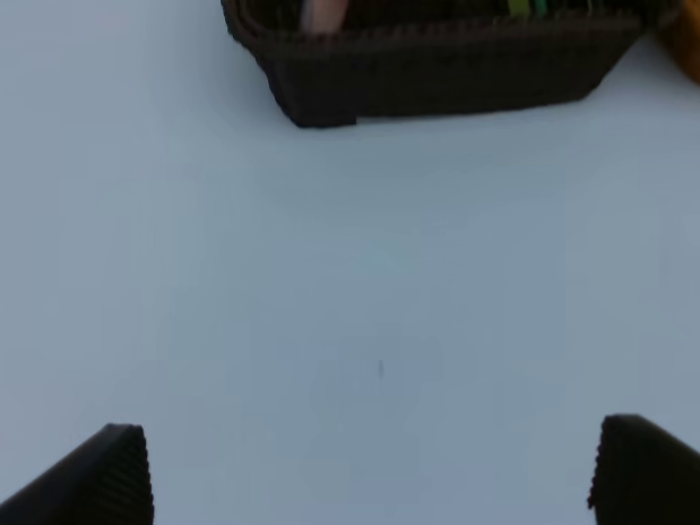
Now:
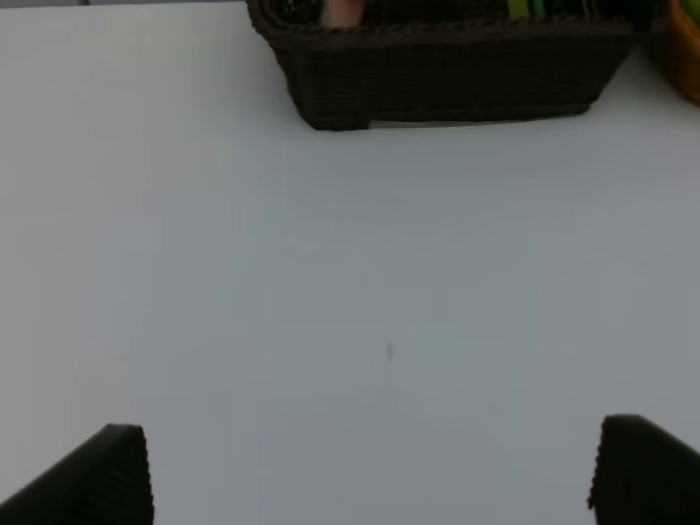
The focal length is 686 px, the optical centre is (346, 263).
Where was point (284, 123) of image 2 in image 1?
[267, 120]
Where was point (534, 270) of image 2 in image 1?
[532, 284]
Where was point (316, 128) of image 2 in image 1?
[300, 126]
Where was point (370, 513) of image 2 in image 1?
out of view
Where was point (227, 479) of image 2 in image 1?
out of view
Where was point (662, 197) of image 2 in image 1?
[665, 194]
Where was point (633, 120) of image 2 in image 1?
[637, 104]
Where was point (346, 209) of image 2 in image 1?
[336, 219]
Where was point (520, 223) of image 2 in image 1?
[518, 229]
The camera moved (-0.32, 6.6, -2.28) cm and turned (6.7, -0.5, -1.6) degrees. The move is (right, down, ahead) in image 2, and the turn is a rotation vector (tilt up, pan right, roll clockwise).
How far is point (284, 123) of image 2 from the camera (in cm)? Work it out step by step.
In image 1: (267, 120)
Lens distortion: small
Corrected for the turn = (267, 120) rotated by (-6.7, 0.5, 1.6) degrees = (277, 200)
Shift in y = 200 - 123 = 77 px
Pixels from centre = 200 - 263 = -63 px
Depth = (focal length · move down - pixels from centre · move ahead) / shift = (686 · 6.6 - (-63) · (-2.28)) / 77 = (4527.6 - 143.64) / 77 = 4383.96 / 77 = 56.9 cm
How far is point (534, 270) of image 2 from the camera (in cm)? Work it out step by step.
In image 1: (532, 284)
Lens distortion: small
Corrected for the turn = (532, 284) rotated by (-6.7, 0.5, 1.6) degrees = (539, 370)
Shift in y = 370 - 270 = 100 px
Pixels from centre = 370 - 263 = 107 px
Depth = (focal length · move down - pixels from centre · move ahead) / shift = (686 · 6.6 - 107 · (-2.28)) / 100 = (4527.6 - (-243.96)) / 100 = 4771.56 / 100 = 47.7 cm
